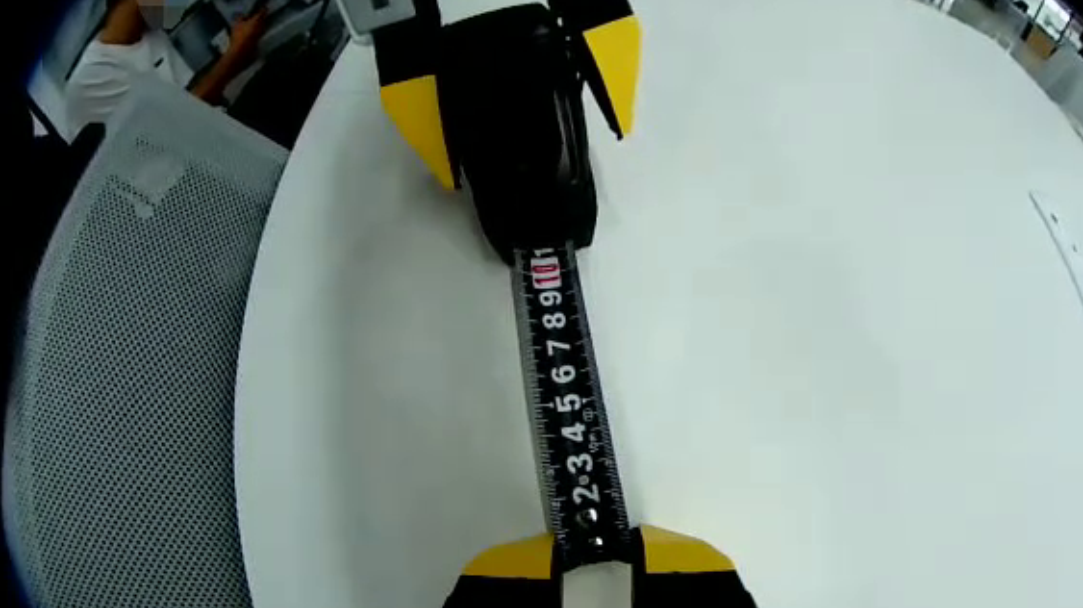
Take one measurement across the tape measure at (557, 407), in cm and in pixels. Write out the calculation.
True span ≈ 2.4 cm
Opposite edges: (529, 413), (601, 398)
Span in pixels = √((601 - 529)² + (413 - 398)²) = 74 px
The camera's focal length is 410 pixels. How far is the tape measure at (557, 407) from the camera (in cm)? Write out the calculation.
Distance from the camera = focal length · true span / span in pixels = 410 · 2.4 / 74 = 13.3 cm
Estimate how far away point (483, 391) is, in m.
0.144
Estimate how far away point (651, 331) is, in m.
0.149
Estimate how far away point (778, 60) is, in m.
0.215
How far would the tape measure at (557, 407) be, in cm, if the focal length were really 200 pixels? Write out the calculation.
Distance from the camera = focal length · true span / span in pixels = 200 · 2.4 / 74 = 6.5 cm
